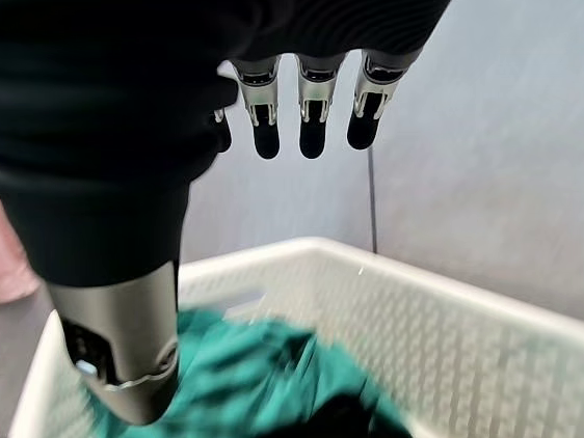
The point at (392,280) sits 309 mm from the camera.
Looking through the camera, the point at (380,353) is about 331 mm away.
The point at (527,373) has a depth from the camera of 236 mm.
